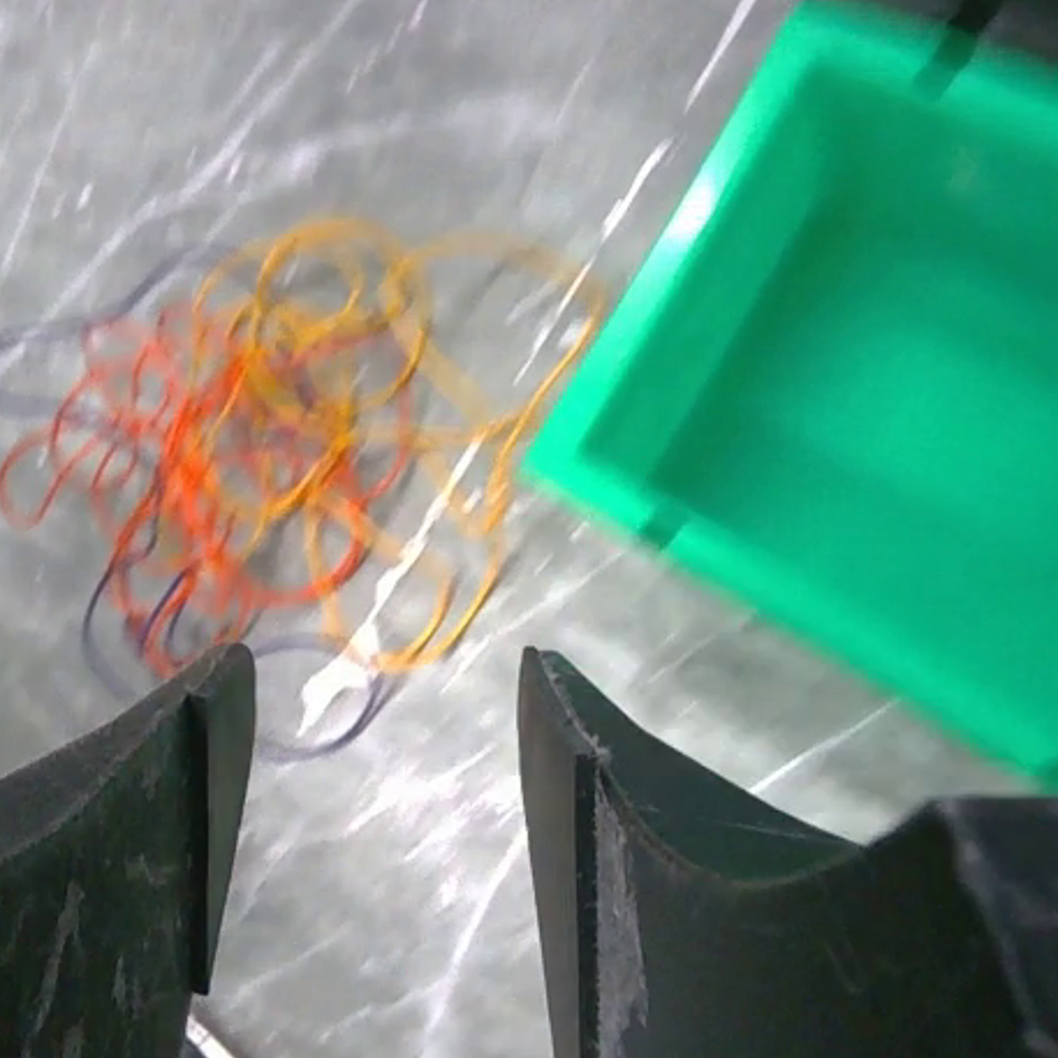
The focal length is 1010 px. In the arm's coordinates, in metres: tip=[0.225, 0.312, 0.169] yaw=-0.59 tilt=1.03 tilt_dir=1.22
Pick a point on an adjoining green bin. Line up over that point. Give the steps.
Adjoining green bin: at (973, 403)
Going straight down, the gripper lands at: (611, 668)
Gap right in the picture ≈ 0.100 m
Gap up in the picture ≈ 0.070 m
Picture right, in the arm's axes = (cos(yaw), sin(yaw)) = (cos(-0.59), sin(-0.59)) = (0.831, -0.556)
Picture up, in the arm's axes = (-sin(yaw), cos(yaw)) = (0.556, 0.831)
Move = gap right × picture right + gap up × picture up = 0.100 × (0.831, -0.556) + 0.070 × (0.556, 0.831) = (0.122, 0.003) m
Goal = tip + move = (0.225, 0.312) + (0.122, 0.003) = (0.347, 0.315) m
Length of the move = √(0.122² + 0.003²) = 0.122 m
Lined up already (within 0.02 m)? 0.122 ≥ 0.02, so no
